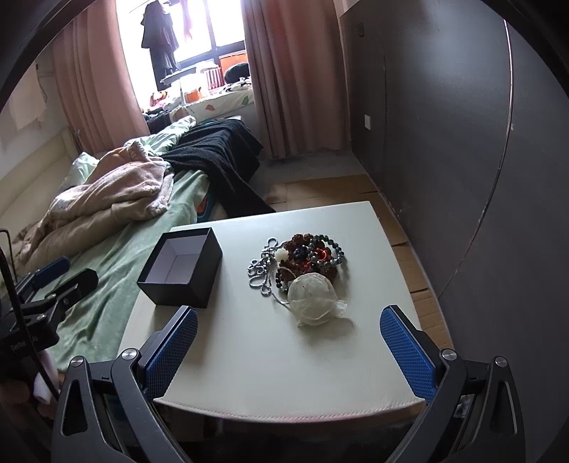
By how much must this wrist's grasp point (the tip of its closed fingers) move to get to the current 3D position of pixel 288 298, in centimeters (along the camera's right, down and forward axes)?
(0.1, 2.6, 12.2)

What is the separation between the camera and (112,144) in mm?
1375

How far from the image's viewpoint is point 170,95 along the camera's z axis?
5.924 ft

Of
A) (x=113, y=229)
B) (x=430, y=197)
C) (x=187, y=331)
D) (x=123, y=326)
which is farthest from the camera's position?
(x=430, y=197)

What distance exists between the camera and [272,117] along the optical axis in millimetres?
1351

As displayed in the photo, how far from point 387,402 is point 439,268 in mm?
649

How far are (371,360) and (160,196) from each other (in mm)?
637

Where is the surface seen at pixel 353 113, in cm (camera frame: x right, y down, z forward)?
(47.4, -94.3, 132.3)

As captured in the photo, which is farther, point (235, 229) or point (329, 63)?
point (329, 63)

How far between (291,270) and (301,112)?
1457 millimetres

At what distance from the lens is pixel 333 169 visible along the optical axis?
4.690 feet

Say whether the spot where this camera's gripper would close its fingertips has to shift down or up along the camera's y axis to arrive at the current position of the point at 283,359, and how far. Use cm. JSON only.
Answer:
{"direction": "down", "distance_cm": 9.3}

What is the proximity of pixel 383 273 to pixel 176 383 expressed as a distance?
308mm

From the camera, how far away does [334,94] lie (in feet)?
4.044

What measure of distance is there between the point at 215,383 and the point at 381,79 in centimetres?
122.9

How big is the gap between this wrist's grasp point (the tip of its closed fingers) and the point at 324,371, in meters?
0.130

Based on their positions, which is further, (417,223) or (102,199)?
(417,223)

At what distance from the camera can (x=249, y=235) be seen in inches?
15.31

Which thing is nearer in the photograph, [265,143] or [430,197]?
[430,197]

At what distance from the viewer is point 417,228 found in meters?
0.784

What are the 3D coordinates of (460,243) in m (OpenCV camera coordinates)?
(0.515, -0.003, 0.506)

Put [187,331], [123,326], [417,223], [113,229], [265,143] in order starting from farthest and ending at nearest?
[265,143]
[417,223]
[113,229]
[123,326]
[187,331]

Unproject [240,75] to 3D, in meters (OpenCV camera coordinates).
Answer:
(-0.368, -1.333, 1.324)

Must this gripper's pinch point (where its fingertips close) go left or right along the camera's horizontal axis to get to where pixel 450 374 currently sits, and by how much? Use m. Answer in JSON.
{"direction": "right", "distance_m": 0.054}

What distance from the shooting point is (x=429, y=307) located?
25.08 inches

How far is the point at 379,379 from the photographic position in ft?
0.605

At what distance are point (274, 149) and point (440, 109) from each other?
1.269 metres
